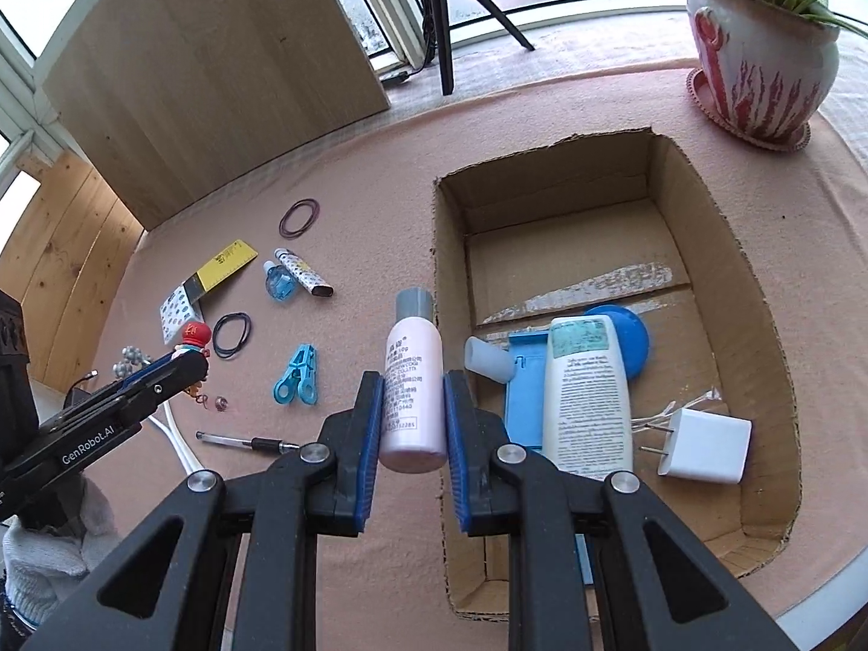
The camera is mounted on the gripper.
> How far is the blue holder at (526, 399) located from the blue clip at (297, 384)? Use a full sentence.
From the blue holder at (526, 399) to the blue clip at (297, 384) it is 7.0 inches.
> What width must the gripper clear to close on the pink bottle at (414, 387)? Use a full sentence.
Edge to edge, the pink bottle at (414, 387) spans 0.7 inches.
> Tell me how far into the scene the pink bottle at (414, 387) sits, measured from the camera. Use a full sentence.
Seen from the camera, the pink bottle at (414, 387) lies at a depth of 4.2 inches.
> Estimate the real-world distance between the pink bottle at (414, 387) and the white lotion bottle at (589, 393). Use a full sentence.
The vector from the pink bottle at (414, 387) to the white lotion bottle at (589, 393) has a length of 4.2 inches.
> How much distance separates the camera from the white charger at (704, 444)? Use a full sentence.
From the lens, the white charger at (704, 444) is about 5.1 inches away.
